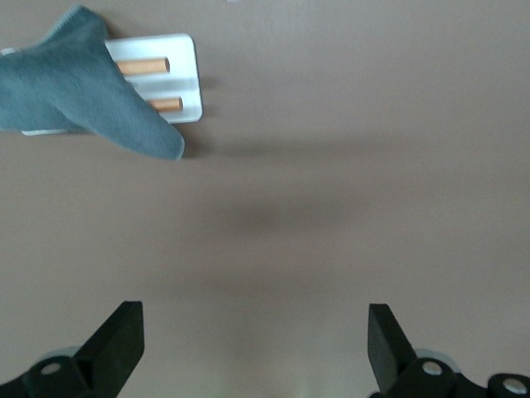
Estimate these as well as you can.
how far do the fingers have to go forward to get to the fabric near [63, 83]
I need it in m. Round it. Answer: approx. 0.20 meters
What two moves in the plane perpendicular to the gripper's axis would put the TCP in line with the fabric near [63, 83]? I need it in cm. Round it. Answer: 19 centimeters to the left, 12 centimeters up
